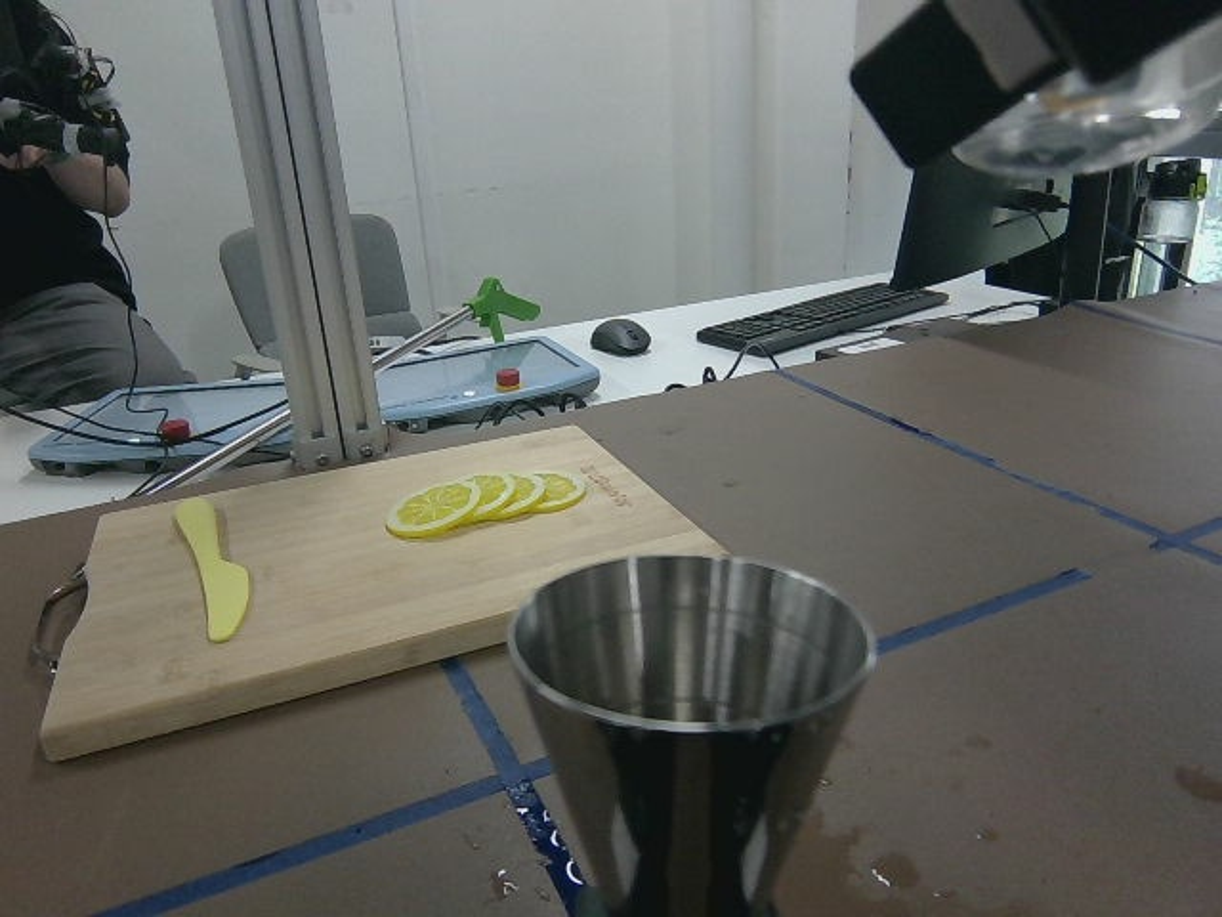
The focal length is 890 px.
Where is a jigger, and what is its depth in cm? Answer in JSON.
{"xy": [694, 682], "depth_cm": 17.2}
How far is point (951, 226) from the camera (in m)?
0.989
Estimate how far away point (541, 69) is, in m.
2.554
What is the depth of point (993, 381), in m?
0.782
